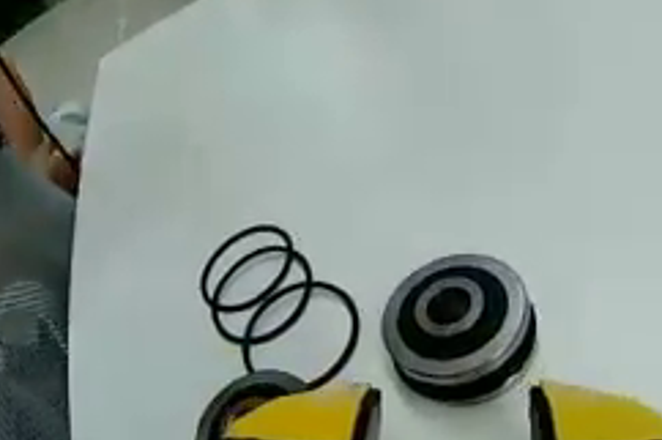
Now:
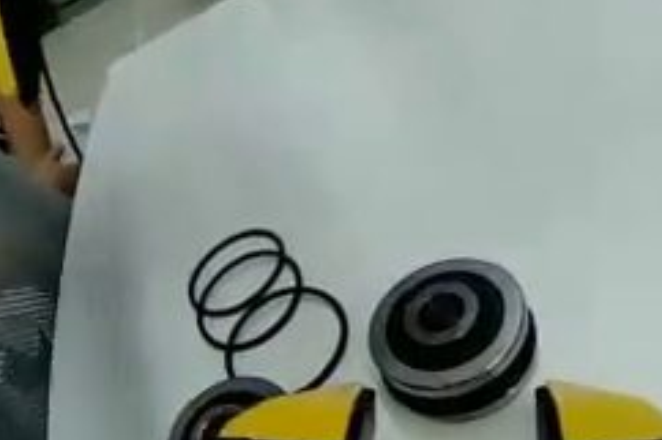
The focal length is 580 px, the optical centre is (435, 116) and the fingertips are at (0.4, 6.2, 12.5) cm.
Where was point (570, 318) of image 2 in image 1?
[567, 309]
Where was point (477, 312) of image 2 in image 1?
[482, 306]
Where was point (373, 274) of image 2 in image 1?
[381, 270]
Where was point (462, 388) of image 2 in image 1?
[470, 376]
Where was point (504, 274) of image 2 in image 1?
[507, 269]
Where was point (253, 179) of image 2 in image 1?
[254, 172]
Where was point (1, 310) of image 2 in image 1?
[3, 305]
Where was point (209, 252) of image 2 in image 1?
[219, 248]
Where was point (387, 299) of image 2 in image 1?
[397, 293]
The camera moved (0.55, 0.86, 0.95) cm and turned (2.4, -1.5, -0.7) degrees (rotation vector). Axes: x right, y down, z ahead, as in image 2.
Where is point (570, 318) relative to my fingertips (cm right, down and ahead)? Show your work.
Same point in image 1: (567, 309)
Lens distortion: significant, but it mostly cancels in the depth
Without the rotation = (567, 309) rotated by (-2.4, 1.5, 0.7) degrees = (583, 339)
Parallax in y = 339 - 318 = 21 px
Pixels from centre = 339 - 116 = 223 px
Depth = (focal length * move down - pixels from centre * move ahead) / parallax = (580 * 0.86 - 223 * 0.95) / 21 = (498.8 - 211.85) / 21 = 286.95 / 21 = 13.7 cm
Right of the camera: about 3.4 cm
Down from the camera: about 5.1 cm
Offset = (right, down, depth) - fingertips = (3.4, 5.1, 13.7) - (0.4, 6.2, 12.5) = (3.0, -1.1, 1.2) cm
Would the fingertips close on that exact spot? maybe
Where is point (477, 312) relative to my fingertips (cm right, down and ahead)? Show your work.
Same point in image 1: (482, 306)
Lens distortion: small
Without the rotation = (482, 306) rotated by (-2.4, 1.5, 0.7) degrees = (496, 334)
Parallax in y = 334 - 312 = 22 px
Pixels from centre = 334 - 116 = 218 px
Depth = (focal length * move down - pixels from centre * move ahead) / parallax = (580 * 0.86 - 218 * 0.95) / 22 = (498.8 - 207.1) / 22 = 291.7 / 22 = 13.3 cm
Right of the camera: about 1.0 cm
Down from the camera: about 4.7 cm
Offset = (right, down, depth) - fingertips = (1.0, 4.7, 13.3) - (0.4, 6.2, 12.5) = (0.6, -1.5, 0.8) cm
Would the fingertips close on that exact spot? maybe
